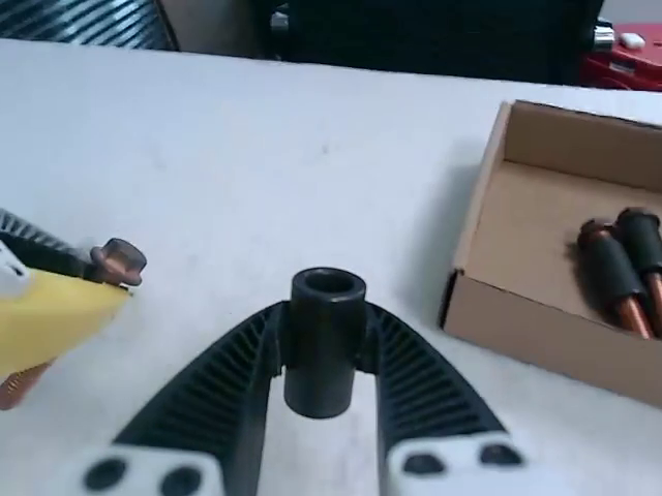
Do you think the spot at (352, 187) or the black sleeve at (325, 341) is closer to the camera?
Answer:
The black sleeve at (325, 341).
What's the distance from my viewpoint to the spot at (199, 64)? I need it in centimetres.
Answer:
43.2 centimetres.
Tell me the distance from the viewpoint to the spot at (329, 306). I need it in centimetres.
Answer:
11.7 centimetres.
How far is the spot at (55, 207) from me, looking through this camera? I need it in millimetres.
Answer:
290 millimetres.
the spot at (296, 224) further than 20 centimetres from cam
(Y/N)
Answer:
Y.
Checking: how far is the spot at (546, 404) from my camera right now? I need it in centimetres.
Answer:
19.6 centimetres.
